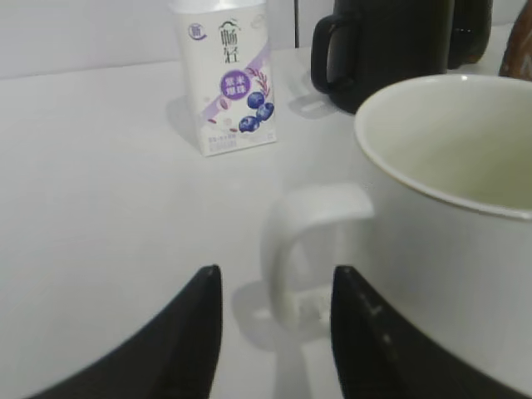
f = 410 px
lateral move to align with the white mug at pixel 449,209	43 mm to the right
